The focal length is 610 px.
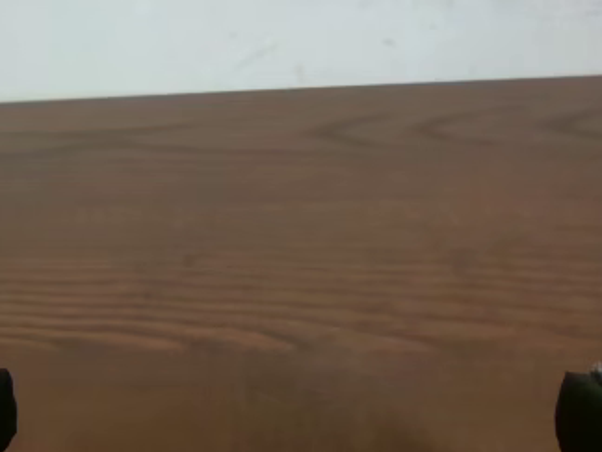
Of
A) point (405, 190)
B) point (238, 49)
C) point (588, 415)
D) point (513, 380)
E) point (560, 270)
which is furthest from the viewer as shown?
point (238, 49)

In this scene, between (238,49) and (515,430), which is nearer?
(515,430)

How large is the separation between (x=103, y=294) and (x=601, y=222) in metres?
0.323

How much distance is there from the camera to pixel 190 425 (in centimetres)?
29.5

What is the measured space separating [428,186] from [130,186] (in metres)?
0.231

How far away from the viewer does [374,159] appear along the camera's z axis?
484 millimetres

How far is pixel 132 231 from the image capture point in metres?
0.429

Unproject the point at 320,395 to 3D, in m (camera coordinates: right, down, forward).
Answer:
(0.009, 0.083, 0.304)

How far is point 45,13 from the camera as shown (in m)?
0.585

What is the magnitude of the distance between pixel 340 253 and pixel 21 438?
205 mm

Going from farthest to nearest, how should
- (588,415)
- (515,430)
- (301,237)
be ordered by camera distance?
(301,237), (515,430), (588,415)

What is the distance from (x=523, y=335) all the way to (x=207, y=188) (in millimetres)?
254

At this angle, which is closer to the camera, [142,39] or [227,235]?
[227,235]

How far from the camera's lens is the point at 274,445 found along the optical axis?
11.14 inches

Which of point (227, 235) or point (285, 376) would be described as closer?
point (285, 376)

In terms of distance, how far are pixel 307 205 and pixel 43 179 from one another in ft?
0.751

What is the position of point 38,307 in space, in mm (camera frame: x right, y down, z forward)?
(-161, 50, 370)

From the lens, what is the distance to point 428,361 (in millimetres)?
315

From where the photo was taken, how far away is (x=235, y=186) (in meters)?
0.465

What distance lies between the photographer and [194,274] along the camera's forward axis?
385 millimetres

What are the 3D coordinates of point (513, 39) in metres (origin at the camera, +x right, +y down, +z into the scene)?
(0.202, -0.177, 0.567)

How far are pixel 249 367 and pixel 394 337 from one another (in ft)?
0.260

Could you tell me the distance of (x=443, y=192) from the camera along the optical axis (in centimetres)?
44.0
